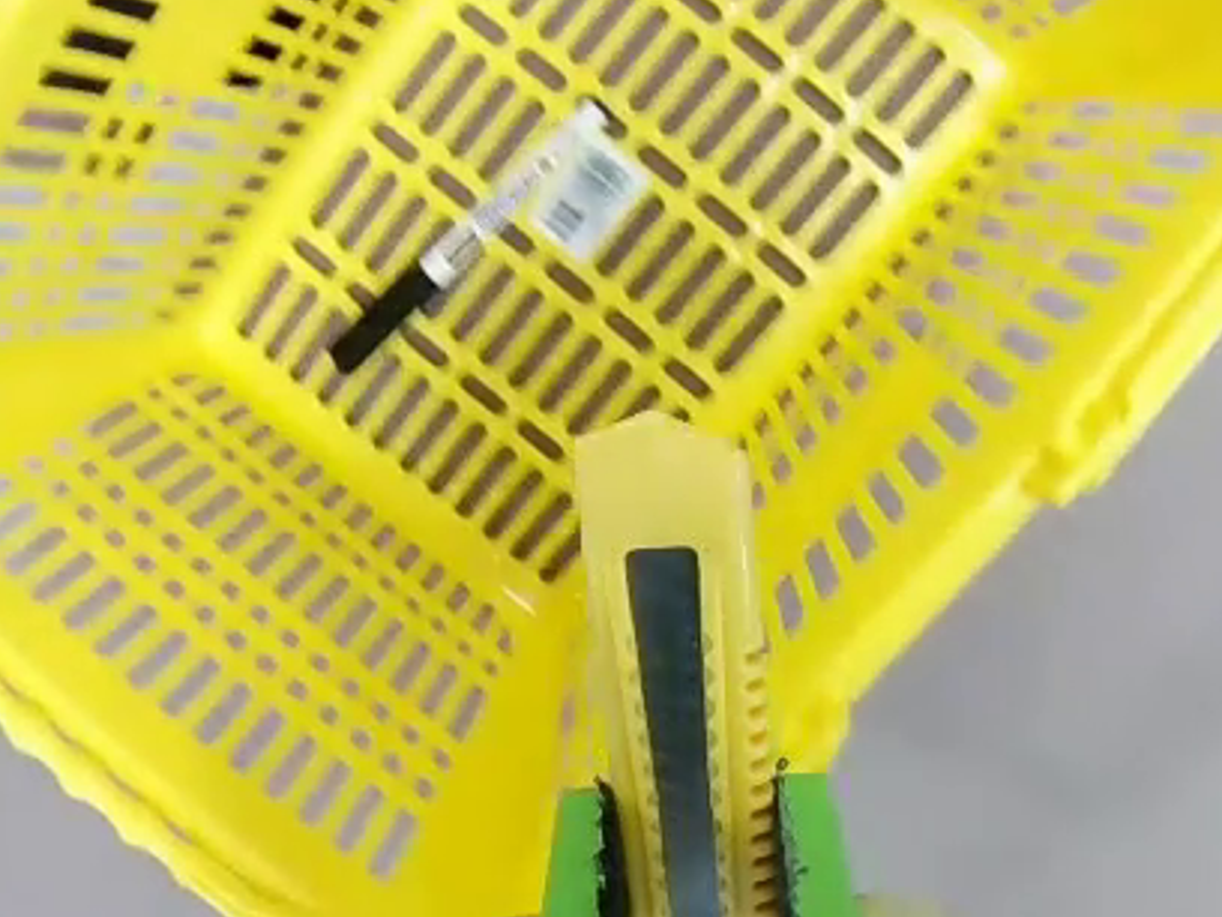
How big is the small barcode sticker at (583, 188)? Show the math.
Real span ~ 4.2 cm
Edges: (546, 234), (616, 148)
Span in the image = sqrt((616 - 546)**2 + (234 - 148)**2) = 111 px
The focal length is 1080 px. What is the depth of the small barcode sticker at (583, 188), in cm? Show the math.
Depth = focal length * real span / span in the image = 1080 * 4.2 / 111 = 40.9 cm
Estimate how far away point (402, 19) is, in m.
0.37
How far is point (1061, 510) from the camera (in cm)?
42.2
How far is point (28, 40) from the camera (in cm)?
21.5
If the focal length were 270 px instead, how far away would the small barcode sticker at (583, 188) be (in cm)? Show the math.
Depth = focal length * real span / span in the image = 270 * 4.2 / 111 = 10.2 cm
